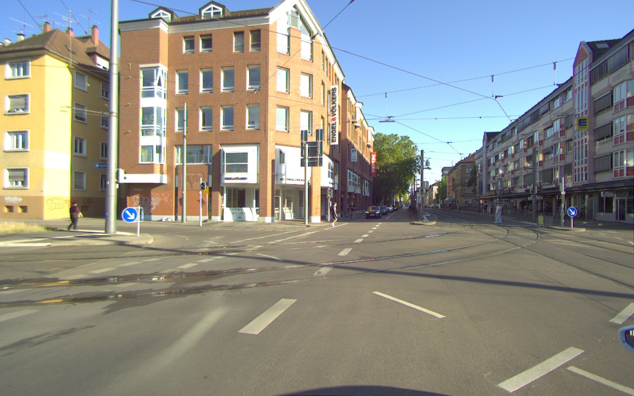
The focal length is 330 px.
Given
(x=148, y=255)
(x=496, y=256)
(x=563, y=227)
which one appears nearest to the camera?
(x=148, y=255)

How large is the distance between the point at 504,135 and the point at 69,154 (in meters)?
70.1

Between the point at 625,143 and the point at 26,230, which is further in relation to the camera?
the point at 625,143

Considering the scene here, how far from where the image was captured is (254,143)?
91.6 ft

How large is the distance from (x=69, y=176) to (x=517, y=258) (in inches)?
1505

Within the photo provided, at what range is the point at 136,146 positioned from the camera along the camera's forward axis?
2853 centimetres

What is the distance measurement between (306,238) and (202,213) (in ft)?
57.3

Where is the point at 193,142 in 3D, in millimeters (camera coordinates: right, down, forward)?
(-11162, -4950, 28715)

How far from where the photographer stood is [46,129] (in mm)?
29956

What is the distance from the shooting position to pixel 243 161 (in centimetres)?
2726

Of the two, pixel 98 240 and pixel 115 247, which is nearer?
pixel 115 247

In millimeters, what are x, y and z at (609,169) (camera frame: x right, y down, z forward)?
(28180, -2896, 31578)

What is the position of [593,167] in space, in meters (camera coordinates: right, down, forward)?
(29.47, -3.35, 34.92)

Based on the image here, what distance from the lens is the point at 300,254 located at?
9512 mm

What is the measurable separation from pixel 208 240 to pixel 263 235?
2.88 meters

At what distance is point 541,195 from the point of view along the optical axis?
159ft

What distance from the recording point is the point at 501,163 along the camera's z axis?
68575 millimetres

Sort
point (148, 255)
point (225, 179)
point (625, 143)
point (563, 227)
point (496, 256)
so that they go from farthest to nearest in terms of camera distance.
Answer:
point (625, 143), point (225, 179), point (563, 227), point (496, 256), point (148, 255)

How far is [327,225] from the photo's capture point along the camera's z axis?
76.6ft

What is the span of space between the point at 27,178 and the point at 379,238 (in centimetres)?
3370

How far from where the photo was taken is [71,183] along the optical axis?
32385 millimetres

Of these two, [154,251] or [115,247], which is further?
[115,247]

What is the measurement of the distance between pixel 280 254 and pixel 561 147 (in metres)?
46.6
